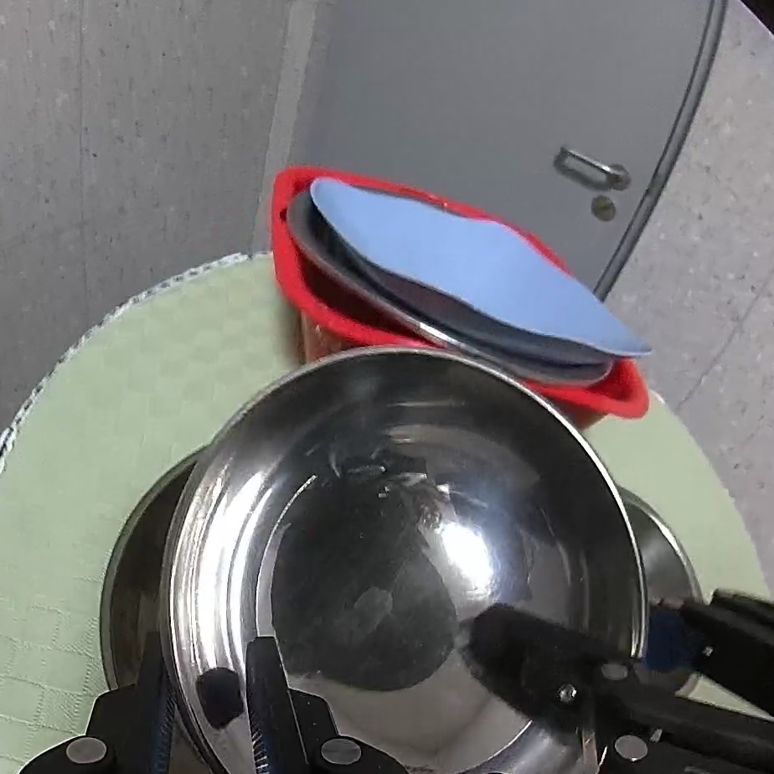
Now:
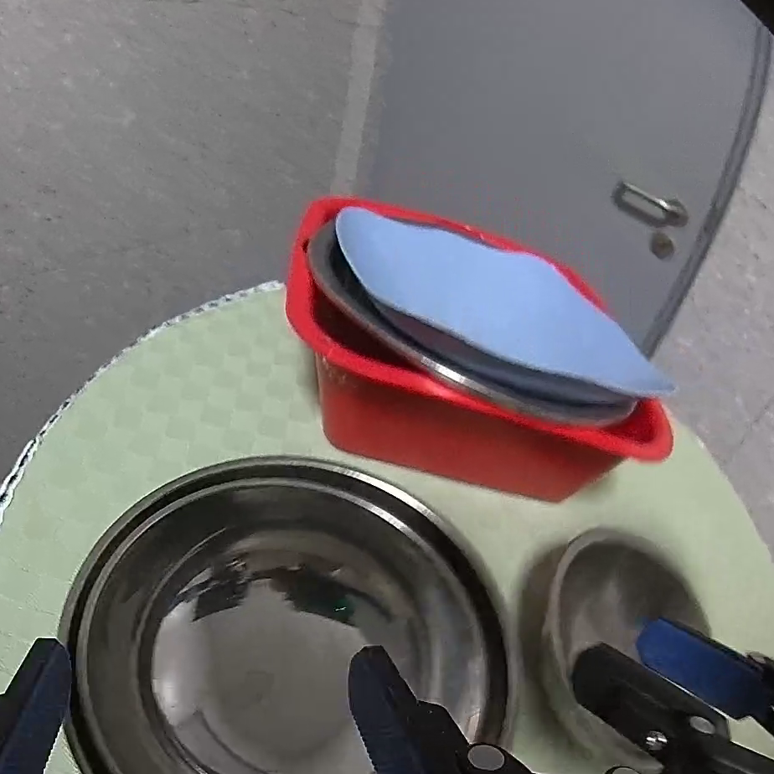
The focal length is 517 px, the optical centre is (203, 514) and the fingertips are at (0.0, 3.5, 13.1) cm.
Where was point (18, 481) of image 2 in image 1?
[0, 473]
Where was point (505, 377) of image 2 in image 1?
[490, 339]
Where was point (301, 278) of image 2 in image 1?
[284, 245]
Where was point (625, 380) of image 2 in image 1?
[604, 342]
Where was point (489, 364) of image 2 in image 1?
[475, 326]
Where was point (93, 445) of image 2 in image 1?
[73, 430]
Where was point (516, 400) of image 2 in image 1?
[501, 360]
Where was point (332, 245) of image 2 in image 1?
[309, 213]
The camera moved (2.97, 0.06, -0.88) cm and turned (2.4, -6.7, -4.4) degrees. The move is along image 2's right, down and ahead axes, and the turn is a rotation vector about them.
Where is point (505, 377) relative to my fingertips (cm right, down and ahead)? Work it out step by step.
Match in image 1: (490, 339)
Lens distortion: too large to triangulate
Depth: about 21.2 cm
Right of the camera: about 14.6 cm
Down from the camera: about -6.6 cm
Offset = (right, down, depth) - fingertips = (14.6, -6.6, 21.2) - (0.0, 3.5, 13.1) = (14.6, -10.1, 8.1) cm
Between the fingers? no
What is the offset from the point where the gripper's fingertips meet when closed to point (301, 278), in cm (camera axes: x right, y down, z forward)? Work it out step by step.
Match in image 1: (284, 245)
Lens distortion: large, but it mostly cancels out here
Corrected for the turn = (284, 245) rotated by (-2.4, 6.7, 4.4) degrees = (365, 274)
Disparity in x = 365 - 301 = 64 px
Pixels from centre = 365 - 203 = 162 px
Depth = (focal length * move right - pixels from centre * move ahead) / disparity = (517 * 2.97 - 162 * (-0.88)) / 64 = (1535.49 - (-142.56)) / 64 = 1678.05 / 64 = 26.2 cm
Right of the camera: about 5.4 cm
Down from the camera: about -13.1 cm
Offset = (right, down, depth) - fingertips = (5.4, -13.1, 26.2) - (0.0, 3.5, 13.1) = (5.4, -16.6, 13.1) cm
Between the fingers? no
